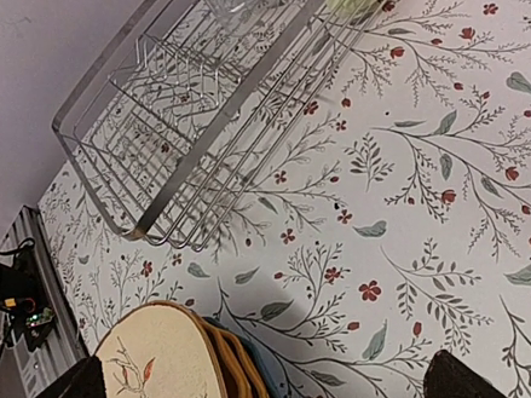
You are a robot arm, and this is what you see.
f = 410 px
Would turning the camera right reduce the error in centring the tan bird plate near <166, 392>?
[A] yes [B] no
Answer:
[B]
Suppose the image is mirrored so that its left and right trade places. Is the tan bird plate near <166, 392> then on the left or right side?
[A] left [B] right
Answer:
[B]
